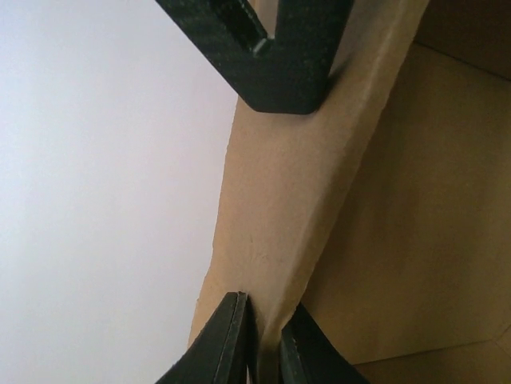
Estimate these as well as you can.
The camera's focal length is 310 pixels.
Relative to the gripper, the brown creased cardboard paper box at 364,210 is on the right.
Looking through the camera, the brown creased cardboard paper box at 364,210 is about 14 cm away.
